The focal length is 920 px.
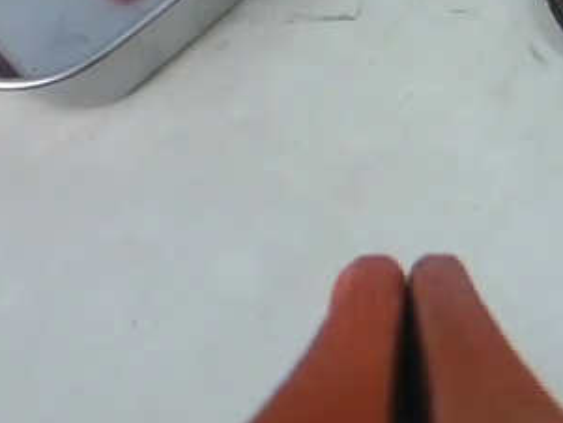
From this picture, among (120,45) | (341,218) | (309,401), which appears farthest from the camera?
(341,218)

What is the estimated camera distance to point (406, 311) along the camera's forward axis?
10.0 centimetres

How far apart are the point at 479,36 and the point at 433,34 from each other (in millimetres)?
17

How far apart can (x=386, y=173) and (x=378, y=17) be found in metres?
0.059

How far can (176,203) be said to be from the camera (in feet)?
1.073

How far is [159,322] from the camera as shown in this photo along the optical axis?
0.320 m

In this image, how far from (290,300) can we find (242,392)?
1.27 inches

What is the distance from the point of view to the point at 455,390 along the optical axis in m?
0.086

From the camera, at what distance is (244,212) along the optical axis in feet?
1.066

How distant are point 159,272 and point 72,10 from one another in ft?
0.336

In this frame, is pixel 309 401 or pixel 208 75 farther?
pixel 208 75

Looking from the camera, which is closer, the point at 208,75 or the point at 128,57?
the point at 128,57

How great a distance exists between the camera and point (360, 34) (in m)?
0.334

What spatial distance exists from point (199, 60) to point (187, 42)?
11mm

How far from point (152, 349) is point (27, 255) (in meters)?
0.053

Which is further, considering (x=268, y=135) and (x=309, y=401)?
(x=268, y=135)

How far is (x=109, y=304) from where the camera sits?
32.2cm

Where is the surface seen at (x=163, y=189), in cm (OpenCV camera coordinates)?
(-4.0, -0.8, 32.9)

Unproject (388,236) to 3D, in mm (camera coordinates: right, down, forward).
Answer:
(37, 9, 319)

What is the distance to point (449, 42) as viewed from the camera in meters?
0.331

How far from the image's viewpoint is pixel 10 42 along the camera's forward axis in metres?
0.343

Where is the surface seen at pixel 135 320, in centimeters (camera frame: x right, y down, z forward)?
(-4.7, 3.5, 32.0)

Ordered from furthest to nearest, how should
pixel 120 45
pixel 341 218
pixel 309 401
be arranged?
pixel 341 218
pixel 120 45
pixel 309 401
